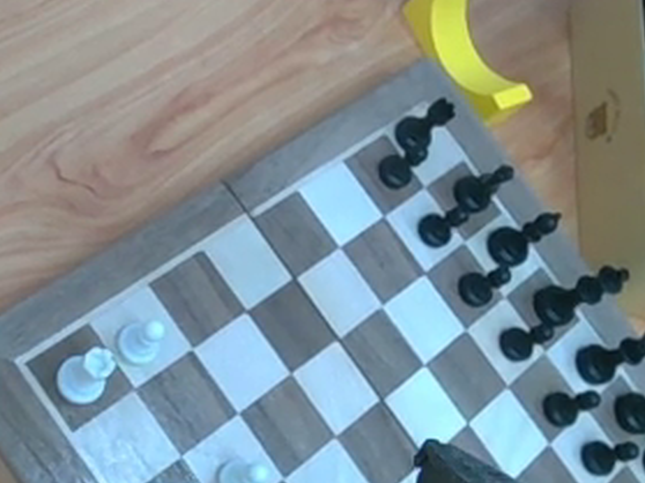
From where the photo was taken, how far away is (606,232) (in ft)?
1.739

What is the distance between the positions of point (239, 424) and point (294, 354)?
1.57 inches

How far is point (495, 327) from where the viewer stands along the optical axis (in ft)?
1.522

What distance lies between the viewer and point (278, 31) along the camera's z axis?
1.651 feet

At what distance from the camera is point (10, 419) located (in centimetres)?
34.0

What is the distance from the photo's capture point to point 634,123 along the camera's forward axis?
0.535 m

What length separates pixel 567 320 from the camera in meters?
0.477

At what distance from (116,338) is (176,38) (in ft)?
0.545

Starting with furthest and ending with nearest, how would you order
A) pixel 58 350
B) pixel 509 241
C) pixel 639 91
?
pixel 639 91, pixel 509 241, pixel 58 350

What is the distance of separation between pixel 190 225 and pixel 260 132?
3.31 inches

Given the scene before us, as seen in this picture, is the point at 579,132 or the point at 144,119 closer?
the point at 144,119

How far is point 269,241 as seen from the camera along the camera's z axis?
0.421 meters

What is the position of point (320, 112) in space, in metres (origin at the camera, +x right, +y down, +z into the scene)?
(-0.003, -0.061, 0.497)

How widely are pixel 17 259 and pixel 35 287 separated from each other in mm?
14

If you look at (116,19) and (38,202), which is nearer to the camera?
(38,202)

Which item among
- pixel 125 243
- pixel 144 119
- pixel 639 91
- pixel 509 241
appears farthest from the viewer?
pixel 639 91

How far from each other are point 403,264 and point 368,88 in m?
0.107

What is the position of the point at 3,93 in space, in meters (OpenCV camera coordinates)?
(-0.135, -0.063, 0.415)

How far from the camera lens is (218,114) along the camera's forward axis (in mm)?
466

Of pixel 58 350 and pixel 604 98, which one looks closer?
pixel 58 350

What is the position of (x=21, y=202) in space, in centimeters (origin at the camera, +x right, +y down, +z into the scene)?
(-12.3, -1.7, 40.1)

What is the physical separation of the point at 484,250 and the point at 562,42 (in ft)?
0.582

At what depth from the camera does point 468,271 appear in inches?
18.48
